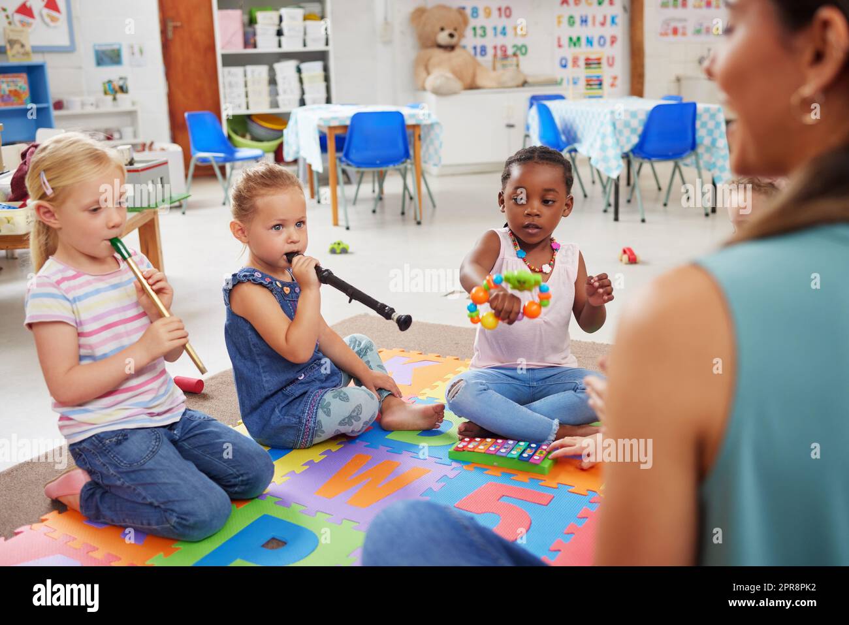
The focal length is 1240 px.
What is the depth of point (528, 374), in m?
2.691
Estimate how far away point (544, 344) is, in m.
2.709
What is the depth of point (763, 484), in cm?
142.8
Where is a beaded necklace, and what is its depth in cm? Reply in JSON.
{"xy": [525, 255], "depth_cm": 272.4}
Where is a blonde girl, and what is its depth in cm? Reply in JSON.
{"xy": [119, 364], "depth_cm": 225.3}
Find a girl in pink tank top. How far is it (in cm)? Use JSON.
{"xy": [529, 347], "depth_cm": 271.3}
